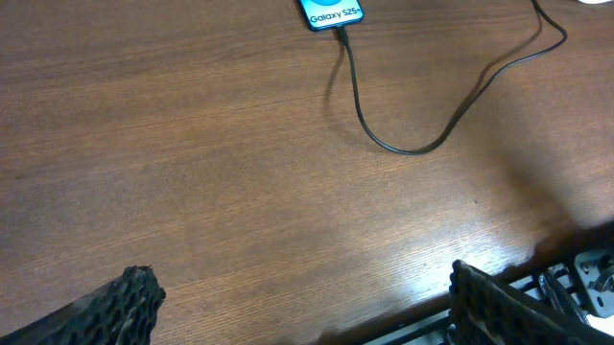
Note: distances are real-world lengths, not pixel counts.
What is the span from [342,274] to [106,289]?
26.7 centimetres

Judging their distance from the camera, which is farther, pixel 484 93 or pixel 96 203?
pixel 484 93

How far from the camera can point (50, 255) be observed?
270 mm

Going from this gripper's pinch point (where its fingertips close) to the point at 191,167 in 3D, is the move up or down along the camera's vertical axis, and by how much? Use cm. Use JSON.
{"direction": "up", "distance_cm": 3.9}

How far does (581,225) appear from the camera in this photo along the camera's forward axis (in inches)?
15.34

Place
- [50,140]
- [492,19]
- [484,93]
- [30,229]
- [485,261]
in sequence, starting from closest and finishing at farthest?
[30,229], [50,140], [485,261], [484,93], [492,19]

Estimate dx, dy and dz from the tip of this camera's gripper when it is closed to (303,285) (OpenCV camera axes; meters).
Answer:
(-0.003, 0.077, 0.211)

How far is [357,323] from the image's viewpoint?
308 millimetres

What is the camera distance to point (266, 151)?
1.088 ft

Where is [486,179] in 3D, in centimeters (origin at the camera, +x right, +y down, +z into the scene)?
(21.9, 0.8, 37.8)

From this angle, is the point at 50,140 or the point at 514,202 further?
the point at 514,202

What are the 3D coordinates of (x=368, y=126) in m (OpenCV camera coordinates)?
(0.071, -0.054, 0.364)

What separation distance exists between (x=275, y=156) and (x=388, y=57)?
0.643 ft

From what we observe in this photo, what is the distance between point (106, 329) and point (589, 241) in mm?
513

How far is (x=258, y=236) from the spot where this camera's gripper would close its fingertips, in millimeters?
221

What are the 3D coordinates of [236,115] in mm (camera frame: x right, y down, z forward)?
(-77, -62, 335)

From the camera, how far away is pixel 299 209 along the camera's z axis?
0.32m

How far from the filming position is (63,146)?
0.29 m

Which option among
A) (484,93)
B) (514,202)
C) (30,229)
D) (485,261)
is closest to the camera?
(30,229)

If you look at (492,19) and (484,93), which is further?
(492,19)

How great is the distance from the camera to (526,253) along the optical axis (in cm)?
36.4

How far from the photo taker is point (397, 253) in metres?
0.33

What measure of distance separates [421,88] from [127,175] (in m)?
0.35

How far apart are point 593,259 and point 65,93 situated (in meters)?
0.60

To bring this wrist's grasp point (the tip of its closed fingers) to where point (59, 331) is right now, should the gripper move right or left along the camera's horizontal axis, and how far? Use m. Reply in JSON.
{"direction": "left", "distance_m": 0.047}

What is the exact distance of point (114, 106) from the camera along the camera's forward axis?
311mm

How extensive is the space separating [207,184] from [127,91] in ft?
0.42
